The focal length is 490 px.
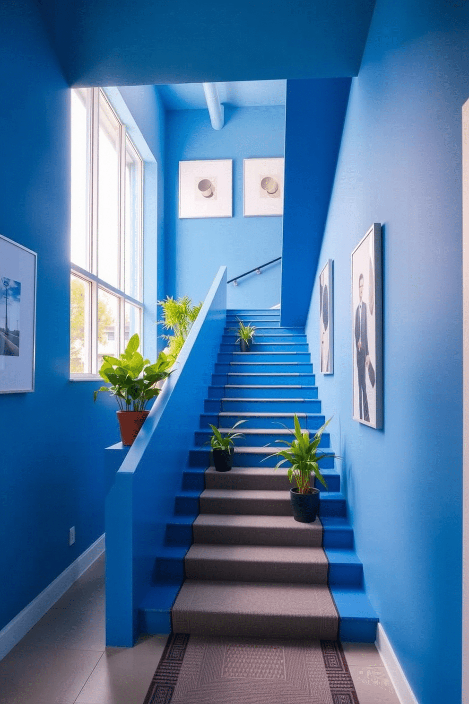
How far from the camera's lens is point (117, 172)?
19.6 feet

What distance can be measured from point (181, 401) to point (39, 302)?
4.09ft

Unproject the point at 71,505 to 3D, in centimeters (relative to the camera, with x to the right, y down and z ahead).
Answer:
(-109, 102, 325)

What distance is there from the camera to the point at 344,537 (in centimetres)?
302

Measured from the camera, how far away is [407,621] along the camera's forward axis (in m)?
1.96

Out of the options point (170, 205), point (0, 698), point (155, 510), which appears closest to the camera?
point (0, 698)

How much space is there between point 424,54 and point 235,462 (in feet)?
9.55

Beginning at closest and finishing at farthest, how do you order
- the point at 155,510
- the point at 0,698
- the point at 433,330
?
the point at 433,330
the point at 0,698
the point at 155,510

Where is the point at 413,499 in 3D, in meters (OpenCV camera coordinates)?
(0.70, 0.58, 1.90)

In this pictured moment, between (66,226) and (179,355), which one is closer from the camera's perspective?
(66,226)

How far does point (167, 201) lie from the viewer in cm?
788

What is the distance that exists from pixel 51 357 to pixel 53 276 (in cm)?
51

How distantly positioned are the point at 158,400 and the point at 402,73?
2207mm

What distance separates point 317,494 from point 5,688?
1904 millimetres

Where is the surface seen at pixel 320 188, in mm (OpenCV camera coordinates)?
(752, -1428, 4227)

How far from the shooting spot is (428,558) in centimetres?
172

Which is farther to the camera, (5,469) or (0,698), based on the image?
(5,469)

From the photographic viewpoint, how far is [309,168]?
404 cm

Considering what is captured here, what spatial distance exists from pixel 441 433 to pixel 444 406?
10 cm

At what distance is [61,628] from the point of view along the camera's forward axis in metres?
2.60

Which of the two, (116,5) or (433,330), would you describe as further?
(116,5)

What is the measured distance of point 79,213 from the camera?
4.46 m

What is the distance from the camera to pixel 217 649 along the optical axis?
2377 millimetres
